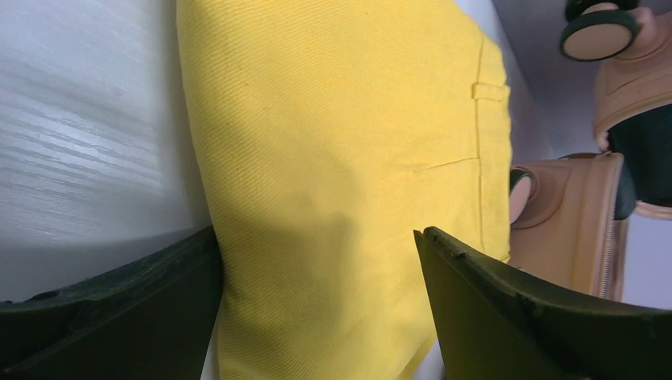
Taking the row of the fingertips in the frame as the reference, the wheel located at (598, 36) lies above it.
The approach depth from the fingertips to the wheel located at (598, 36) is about 215 mm.
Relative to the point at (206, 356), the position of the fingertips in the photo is higher.
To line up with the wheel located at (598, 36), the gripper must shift right.
